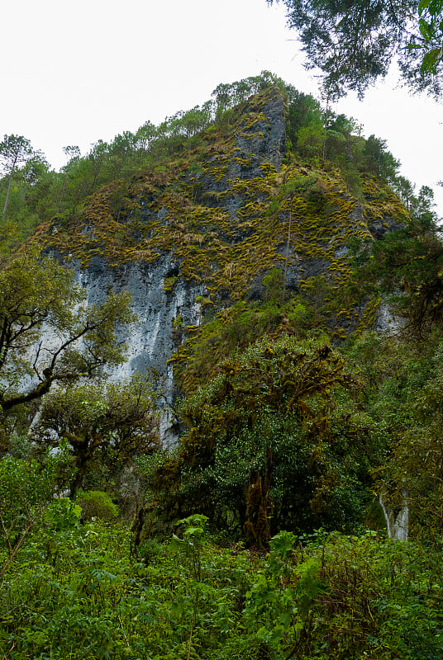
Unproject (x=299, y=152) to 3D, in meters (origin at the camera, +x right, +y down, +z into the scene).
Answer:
(8.22, -18.74, 45.00)

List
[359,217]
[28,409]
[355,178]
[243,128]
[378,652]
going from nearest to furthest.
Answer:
[378,652], [28,409], [359,217], [355,178], [243,128]

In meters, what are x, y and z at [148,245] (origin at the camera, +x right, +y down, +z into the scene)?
(-6.86, -7.94, 40.09)

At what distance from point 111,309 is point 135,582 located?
41.2ft

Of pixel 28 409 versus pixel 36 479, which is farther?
pixel 28 409

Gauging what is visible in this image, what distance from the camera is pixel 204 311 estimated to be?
1331 inches

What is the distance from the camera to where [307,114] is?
48.2m

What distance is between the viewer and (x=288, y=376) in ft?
42.6

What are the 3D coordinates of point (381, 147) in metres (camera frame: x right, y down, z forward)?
(17.10, -19.57, 45.72)

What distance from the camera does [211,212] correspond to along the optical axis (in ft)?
134

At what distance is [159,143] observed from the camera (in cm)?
5534

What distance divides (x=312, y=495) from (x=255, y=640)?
30.8 ft

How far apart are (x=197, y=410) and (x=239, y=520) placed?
380 cm

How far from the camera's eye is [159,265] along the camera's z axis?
3775cm

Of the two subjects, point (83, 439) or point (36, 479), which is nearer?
point (36, 479)

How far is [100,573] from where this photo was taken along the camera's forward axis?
148 inches

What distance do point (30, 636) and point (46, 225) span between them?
47.8 metres

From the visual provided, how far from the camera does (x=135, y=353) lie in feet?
107

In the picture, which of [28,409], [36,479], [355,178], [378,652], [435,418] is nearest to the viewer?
[378,652]

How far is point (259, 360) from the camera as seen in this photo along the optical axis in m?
13.9

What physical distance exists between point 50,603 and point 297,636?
2.38 meters

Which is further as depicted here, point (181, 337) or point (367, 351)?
point (181, 337)

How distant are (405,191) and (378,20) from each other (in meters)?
41.5
